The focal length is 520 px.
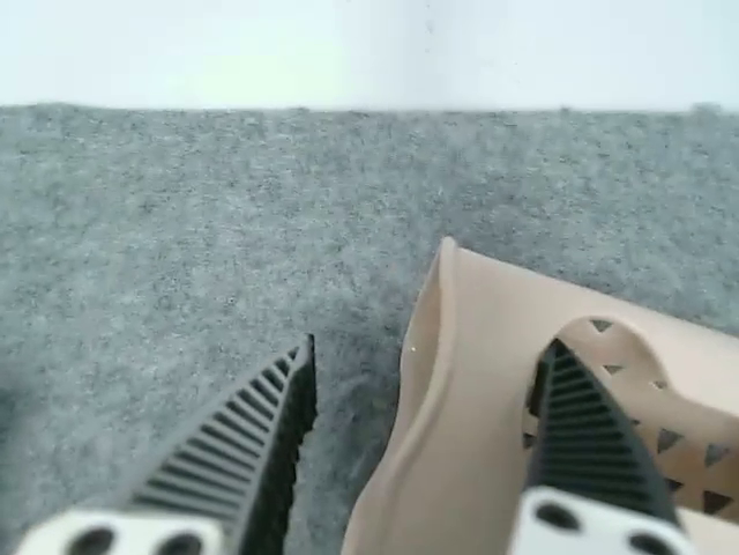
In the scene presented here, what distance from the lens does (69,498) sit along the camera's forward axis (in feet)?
0.557

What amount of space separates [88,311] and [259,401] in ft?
0.400

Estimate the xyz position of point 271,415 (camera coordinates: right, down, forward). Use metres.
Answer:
(-0.019, 0.026, 0.101)

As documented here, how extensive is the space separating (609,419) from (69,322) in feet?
0.593

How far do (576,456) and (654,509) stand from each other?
0.014 m

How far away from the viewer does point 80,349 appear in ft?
0.618

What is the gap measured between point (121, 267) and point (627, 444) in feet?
0.591

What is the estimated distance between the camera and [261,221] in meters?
0.209

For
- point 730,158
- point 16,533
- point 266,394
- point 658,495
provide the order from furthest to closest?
point 730,158 → point 16,533 → point 266,394 → point 658,495

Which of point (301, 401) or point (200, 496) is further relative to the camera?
point (301, 401)

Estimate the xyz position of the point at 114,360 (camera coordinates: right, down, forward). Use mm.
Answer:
(-91, 28, 187)

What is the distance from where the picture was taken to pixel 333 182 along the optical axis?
0.217 m

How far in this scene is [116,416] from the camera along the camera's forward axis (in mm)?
180

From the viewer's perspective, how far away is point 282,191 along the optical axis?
0.215 meters

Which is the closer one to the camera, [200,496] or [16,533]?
[200,496]

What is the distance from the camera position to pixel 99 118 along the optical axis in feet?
0.745

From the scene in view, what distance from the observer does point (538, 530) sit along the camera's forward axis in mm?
73

